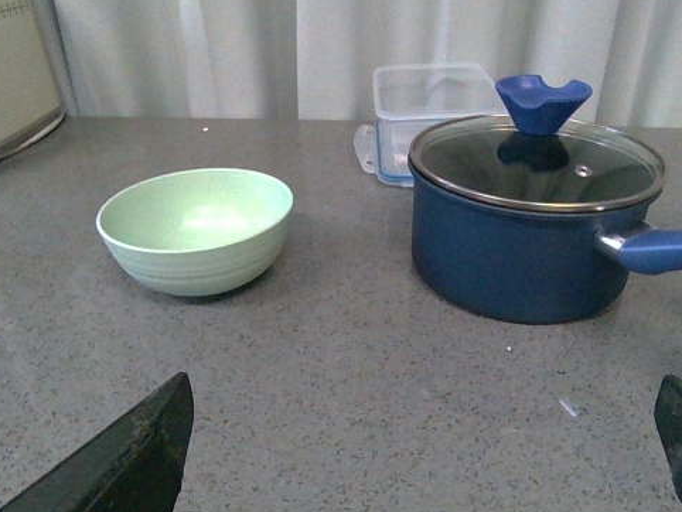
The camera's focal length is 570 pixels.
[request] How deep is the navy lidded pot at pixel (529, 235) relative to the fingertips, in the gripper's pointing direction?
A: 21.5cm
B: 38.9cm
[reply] A
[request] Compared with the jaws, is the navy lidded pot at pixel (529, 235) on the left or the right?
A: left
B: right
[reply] B
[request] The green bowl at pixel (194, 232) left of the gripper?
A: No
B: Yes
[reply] B
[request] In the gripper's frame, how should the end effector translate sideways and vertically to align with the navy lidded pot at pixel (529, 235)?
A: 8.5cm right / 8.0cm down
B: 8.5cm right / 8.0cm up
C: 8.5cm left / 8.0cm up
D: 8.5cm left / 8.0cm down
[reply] A
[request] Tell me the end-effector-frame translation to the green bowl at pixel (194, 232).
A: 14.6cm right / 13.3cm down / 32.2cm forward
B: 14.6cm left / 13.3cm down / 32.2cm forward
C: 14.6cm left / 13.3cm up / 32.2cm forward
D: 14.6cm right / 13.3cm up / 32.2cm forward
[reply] B
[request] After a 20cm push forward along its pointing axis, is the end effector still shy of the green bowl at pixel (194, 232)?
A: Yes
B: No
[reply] A
